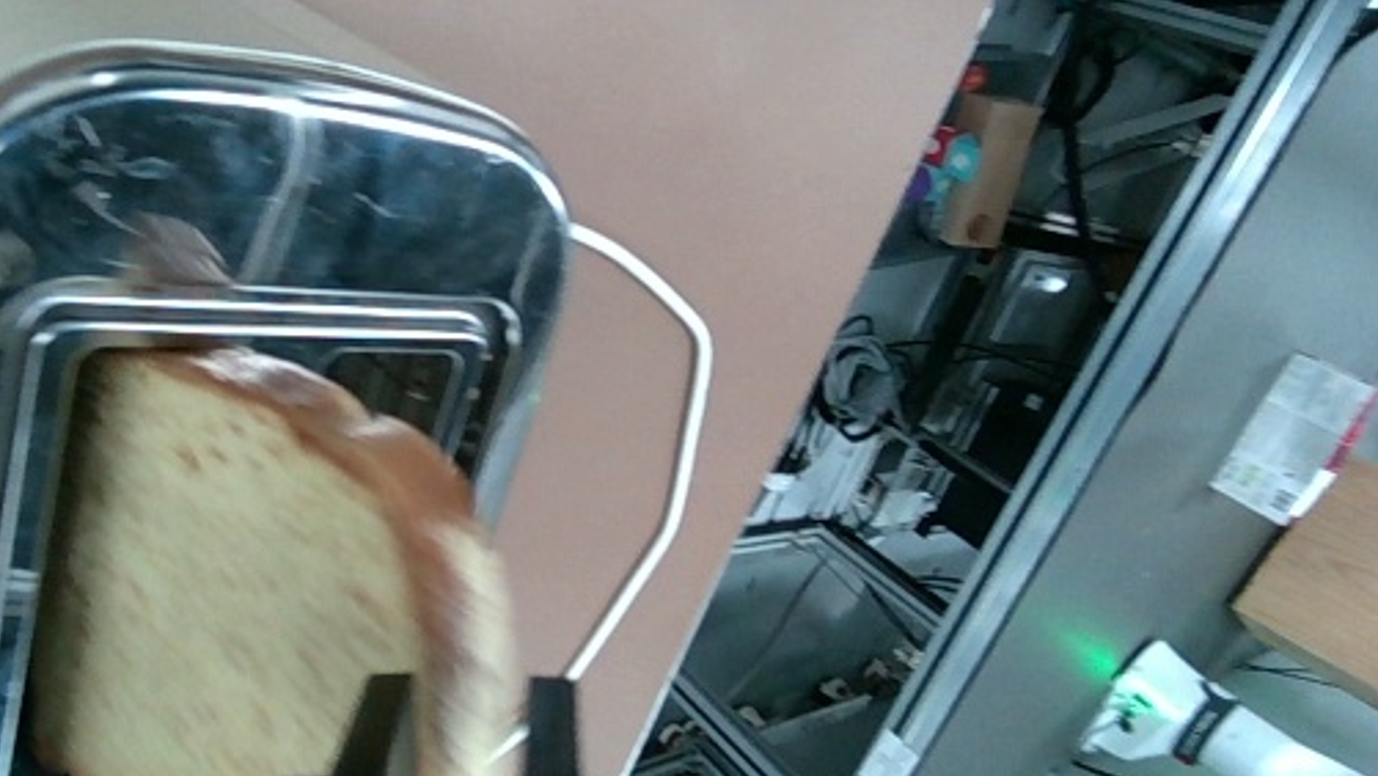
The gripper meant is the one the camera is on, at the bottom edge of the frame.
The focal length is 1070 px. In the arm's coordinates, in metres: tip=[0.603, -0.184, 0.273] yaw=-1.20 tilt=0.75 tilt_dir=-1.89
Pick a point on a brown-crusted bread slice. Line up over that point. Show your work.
Brown-crusted bread slice: at (254, 612)
Going straight down, the gripper lands at: (478, 741)
Offset right in the image ~ -0.016 m
Offset up in the image ~ -0.002 m
Image right, in the arm's axes = (cos(yaw), sin(yaw)) = (cos(-1.20), sin(-1.20)) = (0.362, -0.932)
Image up, in the arm's axes = (-sin(yaw), cos(yaw)) = (0.932, 0.362)
Move = offset right * image right + offset up * image up = -0.016 * (0.362, -0.932) + (-0.002) * (0.932, 0.362) = (-0.008, 0.014) m
Target = tip + move = (0.603, -0.184) + (-0.008, 0.014) = (0.595, -0.170) m
Length of the move = sqrt((-0.008)**2 + 0.014**2) = 0.016 m
Lined up before the move (within 0.02 m)? 0.016 < 0.02, so yes
